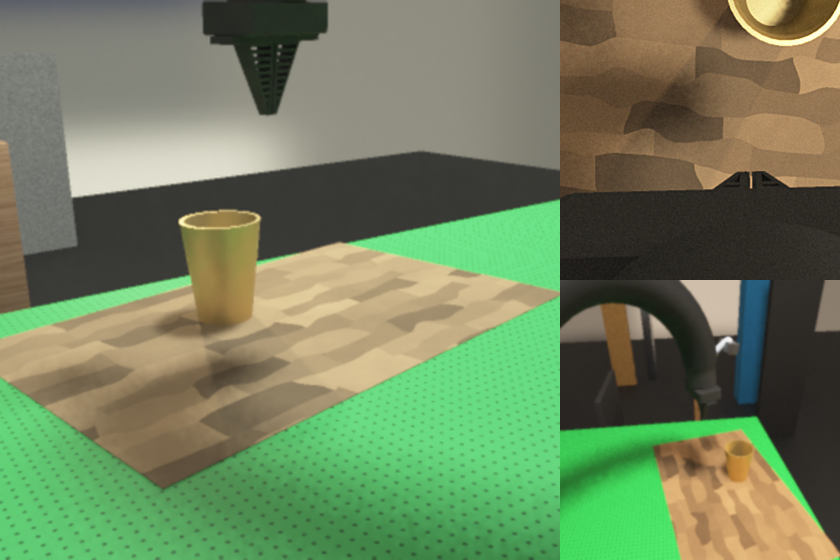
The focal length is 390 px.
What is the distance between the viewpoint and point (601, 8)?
0.350 meters

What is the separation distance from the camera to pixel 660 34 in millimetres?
351

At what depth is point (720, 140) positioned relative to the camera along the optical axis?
371 millimetres

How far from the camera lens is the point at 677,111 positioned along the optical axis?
368 mm

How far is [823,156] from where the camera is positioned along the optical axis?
0.365 meters

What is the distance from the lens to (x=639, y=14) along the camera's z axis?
348mm

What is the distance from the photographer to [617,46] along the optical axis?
1.173ft

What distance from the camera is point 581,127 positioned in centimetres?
38.1

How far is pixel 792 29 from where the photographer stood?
0.952 feet
